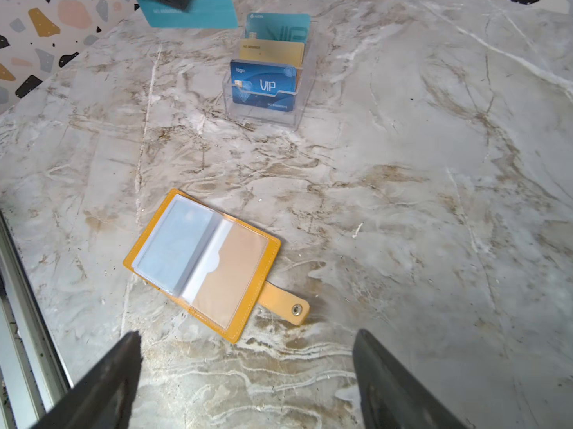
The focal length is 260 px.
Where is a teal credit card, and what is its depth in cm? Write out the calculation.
Location: (282, 27)
Edges: (246, 23), (308, 28)
Span in pixels = √((308 − 246)² + (28 − 23)²) = 62 px
Real span ≈ 8.5 cm
Distance = focal length × real span / span in pixels = 260 × 8.5 / 62 = 35.6 cm
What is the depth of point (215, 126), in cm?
37.7
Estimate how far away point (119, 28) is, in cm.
55.1
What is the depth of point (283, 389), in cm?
22.9
